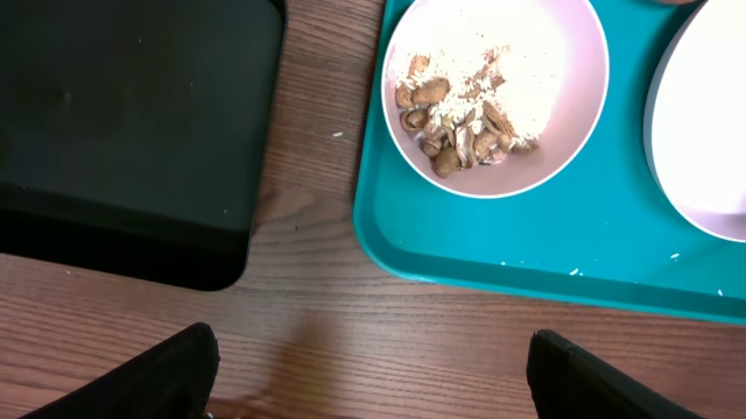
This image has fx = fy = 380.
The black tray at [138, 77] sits 0.228 m from the gripper's fingertips.
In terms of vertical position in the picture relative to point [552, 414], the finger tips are further up.
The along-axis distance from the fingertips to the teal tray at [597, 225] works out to 0.170 m.
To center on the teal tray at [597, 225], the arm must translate right.
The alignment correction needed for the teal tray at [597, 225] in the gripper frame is 0.162 m to the right and 0.057 m down.
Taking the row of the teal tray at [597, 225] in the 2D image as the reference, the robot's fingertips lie below it.
